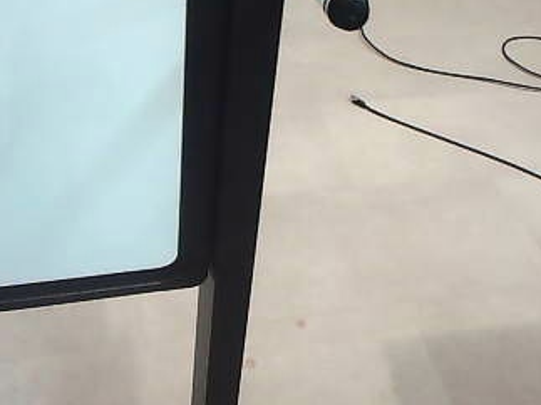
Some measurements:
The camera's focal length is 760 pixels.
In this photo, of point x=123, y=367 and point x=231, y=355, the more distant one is point x=123, y=367.
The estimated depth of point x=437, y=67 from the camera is 1.921 metres.
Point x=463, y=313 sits 1.272 metres from the camera.
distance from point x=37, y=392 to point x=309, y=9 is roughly 1.310 metres
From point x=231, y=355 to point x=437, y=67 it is 1.614 metres.
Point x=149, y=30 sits 0.305 metres from the camera.
